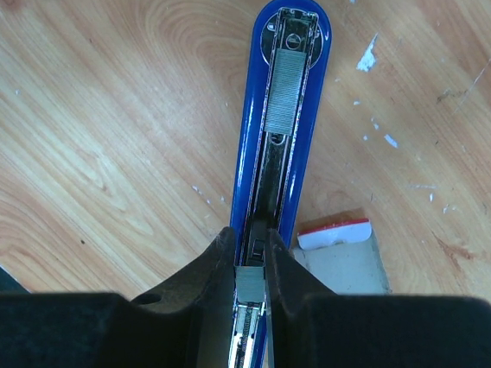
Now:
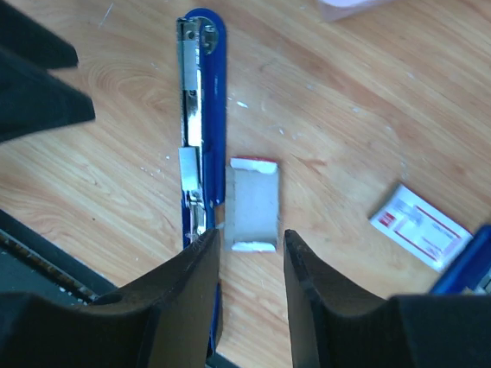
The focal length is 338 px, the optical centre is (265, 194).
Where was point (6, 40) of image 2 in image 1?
out of view
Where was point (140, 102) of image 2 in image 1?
[228, 83]
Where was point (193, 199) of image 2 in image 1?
hidden
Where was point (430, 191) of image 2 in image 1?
out of view
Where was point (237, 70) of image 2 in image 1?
[404, 87]
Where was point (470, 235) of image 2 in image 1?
out of view
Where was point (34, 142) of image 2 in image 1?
[6, 88]
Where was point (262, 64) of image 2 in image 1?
[444, 92]
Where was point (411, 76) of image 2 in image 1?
out of view
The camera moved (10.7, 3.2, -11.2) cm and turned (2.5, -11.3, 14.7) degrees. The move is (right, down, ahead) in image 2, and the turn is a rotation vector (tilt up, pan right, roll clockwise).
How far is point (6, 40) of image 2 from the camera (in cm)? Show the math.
Same point in image 1: out of view, so can't triangulate
Depth ≈ 18.7 cm
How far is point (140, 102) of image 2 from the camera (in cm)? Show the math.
Same point in image 1: (228, 83)
Lens distortion: small
Without the rotation = (228, 83) rotated by (-2.5, 11.3, -14.7) degrees = (270, 104)
Disparity in x = 270 − 140 = 130 px
Pixels from centre = 270 − 265 = 5 px
Depth = (focal length × move right − pixels from centre × move ahead) / disparity = (338 × 10.7 − 5 × (-11.2)) / 130 = (3616.6 − (-56)) / 130 = 3672.6 / 130 = 28.3 cm
